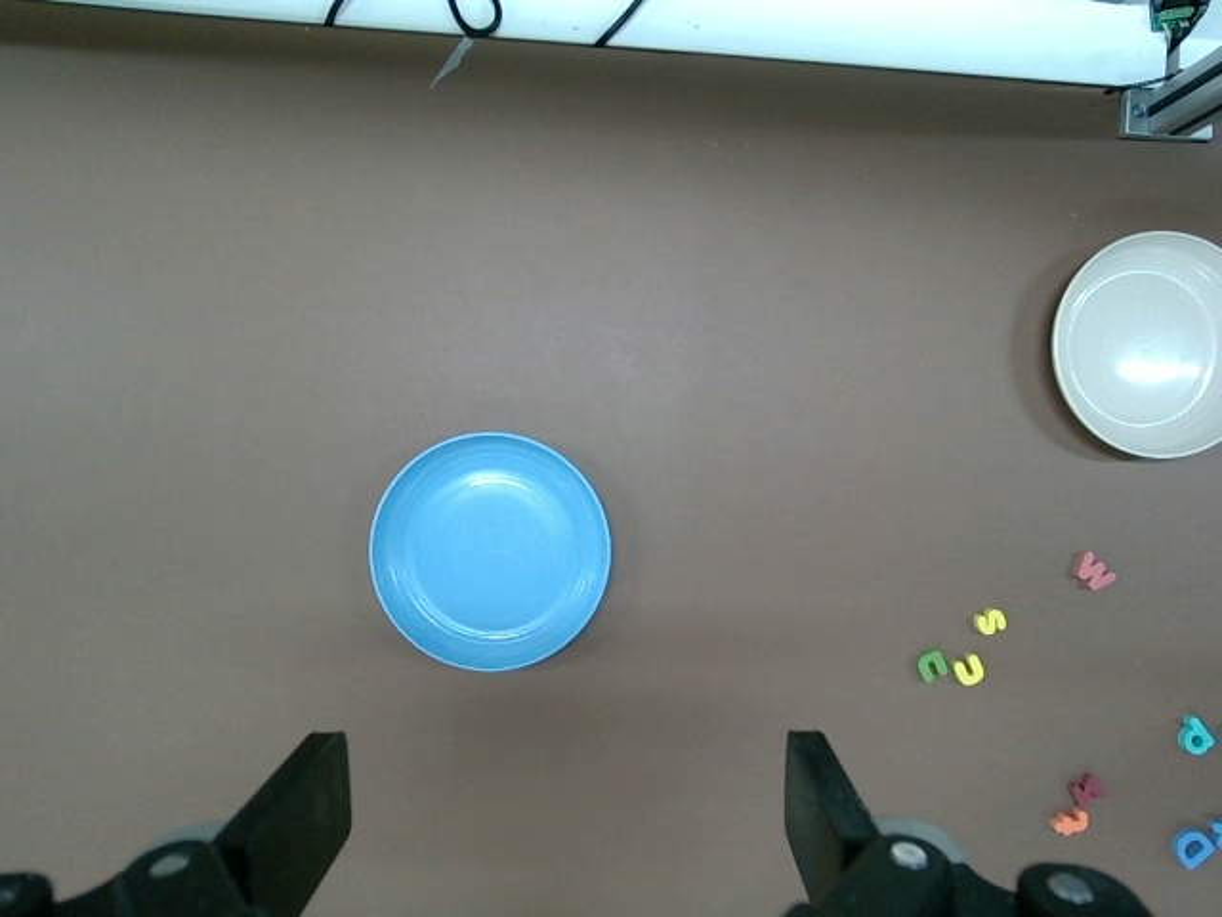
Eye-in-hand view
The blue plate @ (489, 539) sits 62.7 centimetres from the camera.
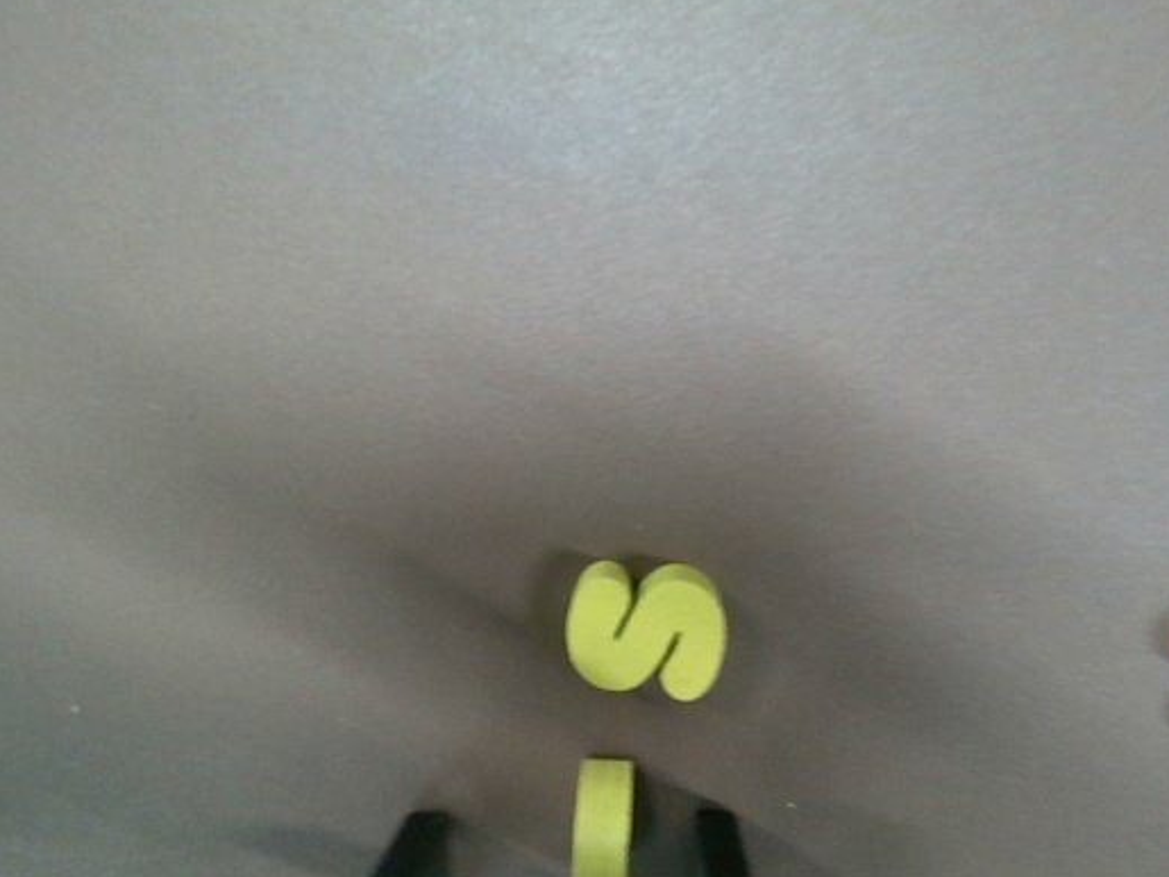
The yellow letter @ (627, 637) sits 13.6 centimetres from the camera.
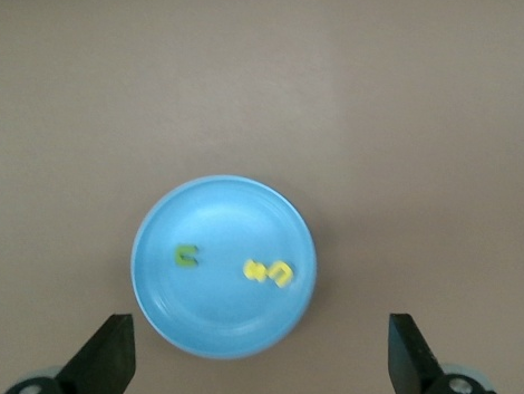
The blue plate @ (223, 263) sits 48.6 centimetres from the camera.
